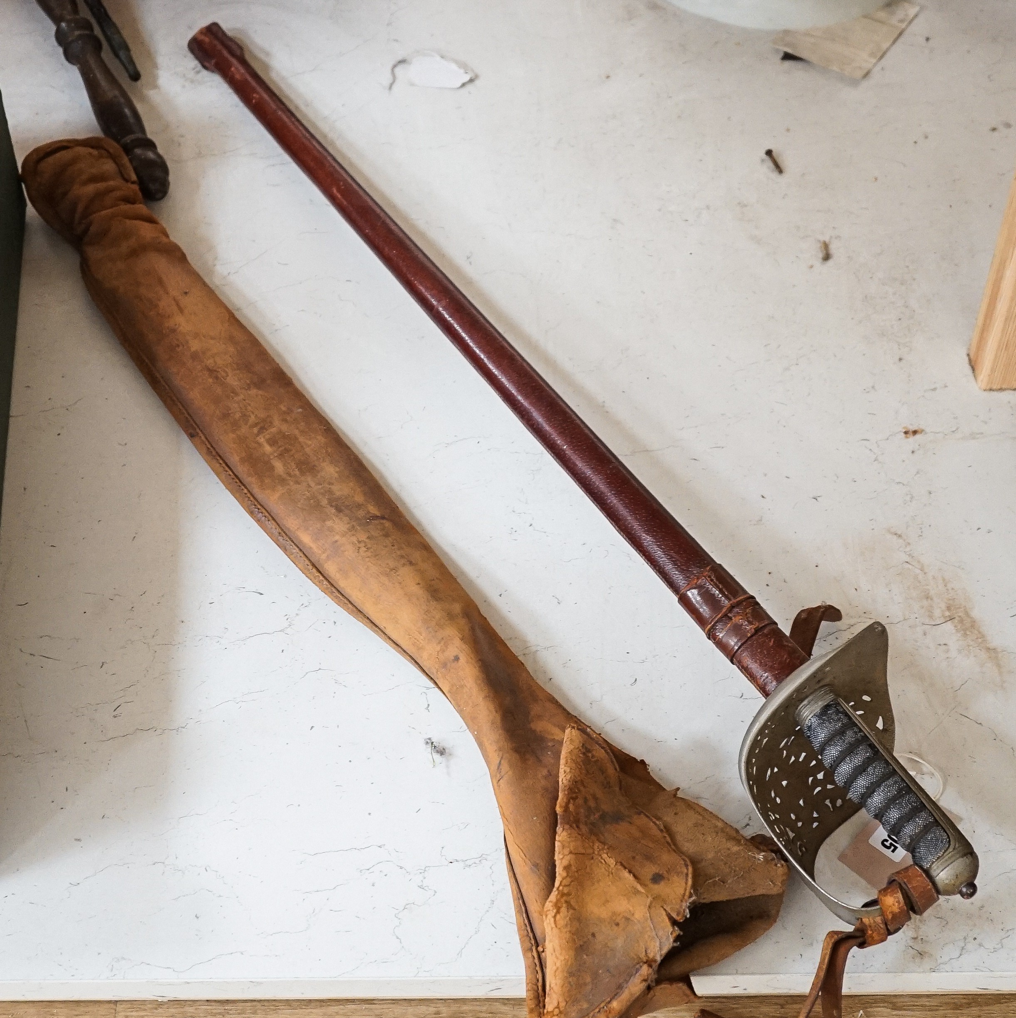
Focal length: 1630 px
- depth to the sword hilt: 95.0 cm.
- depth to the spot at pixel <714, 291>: 131.9 cm.
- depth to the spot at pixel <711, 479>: 121.5 cm.
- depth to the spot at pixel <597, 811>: 102.0 cm.
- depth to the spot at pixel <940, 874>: 92.6 cm.
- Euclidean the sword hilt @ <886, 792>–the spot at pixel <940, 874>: 5.5 cm.
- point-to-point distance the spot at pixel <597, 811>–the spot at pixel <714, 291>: 48.6 cm.
